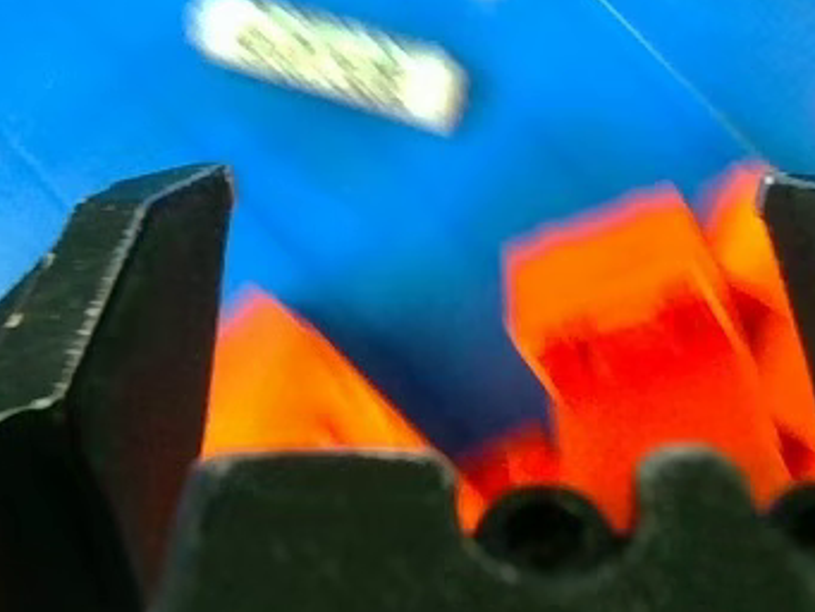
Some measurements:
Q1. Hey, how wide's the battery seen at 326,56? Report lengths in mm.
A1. 16 mm

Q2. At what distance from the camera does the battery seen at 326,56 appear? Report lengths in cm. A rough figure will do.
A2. 17 cm

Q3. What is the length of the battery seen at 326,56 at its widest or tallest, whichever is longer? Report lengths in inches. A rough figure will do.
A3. 2 in

